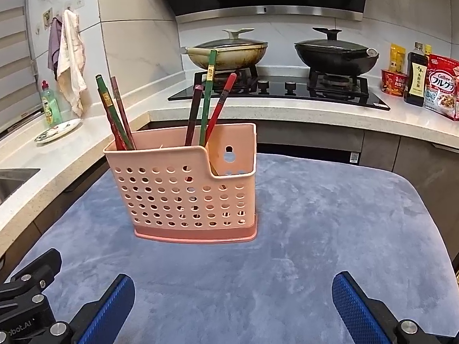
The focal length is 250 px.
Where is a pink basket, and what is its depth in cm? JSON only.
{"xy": [173, 198], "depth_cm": 29.4}
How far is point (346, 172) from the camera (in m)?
0.453
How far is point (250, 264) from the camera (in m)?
0.303
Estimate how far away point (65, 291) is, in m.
0.271
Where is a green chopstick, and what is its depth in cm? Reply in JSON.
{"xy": [213, 52], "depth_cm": 23.6}
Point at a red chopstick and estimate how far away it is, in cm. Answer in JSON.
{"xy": [233, 75], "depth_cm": 25.6}
